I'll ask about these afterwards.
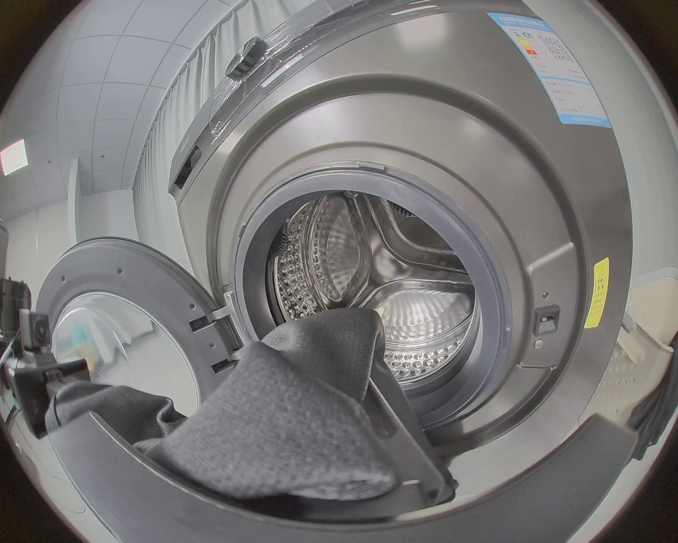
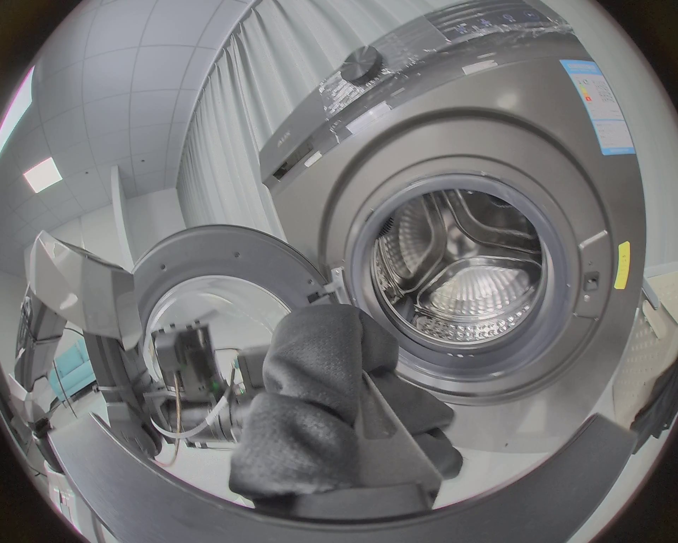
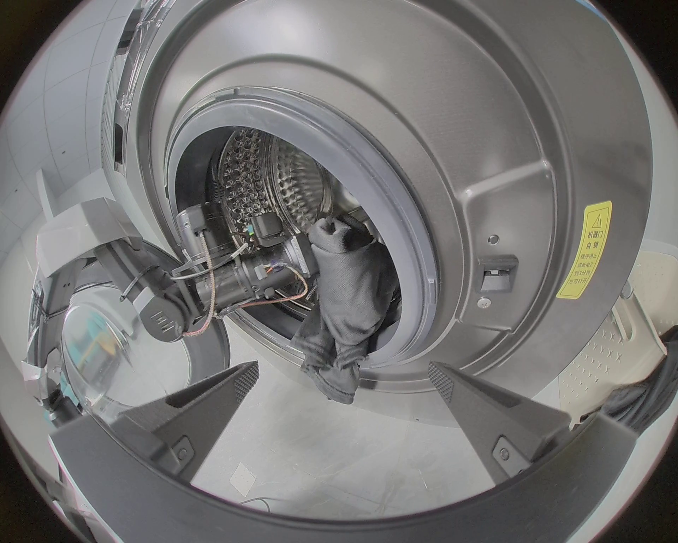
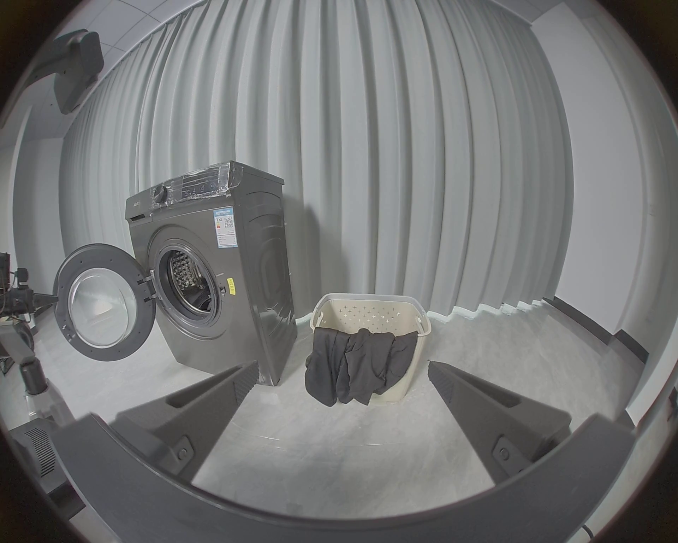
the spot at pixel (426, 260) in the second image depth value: 52 cm.
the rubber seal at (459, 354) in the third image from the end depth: 29 cm.
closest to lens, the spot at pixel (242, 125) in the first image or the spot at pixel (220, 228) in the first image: The spot at pixel (242, 125) in the first image.
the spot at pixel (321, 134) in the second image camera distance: 24 cm.
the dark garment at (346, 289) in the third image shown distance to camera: 16 cm.
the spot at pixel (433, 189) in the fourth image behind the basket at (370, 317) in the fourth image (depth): 12 cm.
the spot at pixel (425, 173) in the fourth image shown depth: 88 cm.
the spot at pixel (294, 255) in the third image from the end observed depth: 31 cm.
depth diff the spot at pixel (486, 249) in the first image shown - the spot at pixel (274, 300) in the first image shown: -21 cm.
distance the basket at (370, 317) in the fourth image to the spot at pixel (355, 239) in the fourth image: 46 cm.
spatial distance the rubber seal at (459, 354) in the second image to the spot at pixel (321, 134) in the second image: 45 cm.
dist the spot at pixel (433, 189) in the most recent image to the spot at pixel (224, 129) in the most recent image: 125 cm.
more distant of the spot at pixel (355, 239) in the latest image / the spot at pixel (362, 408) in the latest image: The spot at pixel (355, 239) in the latest image.
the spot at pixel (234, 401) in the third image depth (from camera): 7 cm.
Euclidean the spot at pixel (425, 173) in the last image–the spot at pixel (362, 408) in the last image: 115 cm.
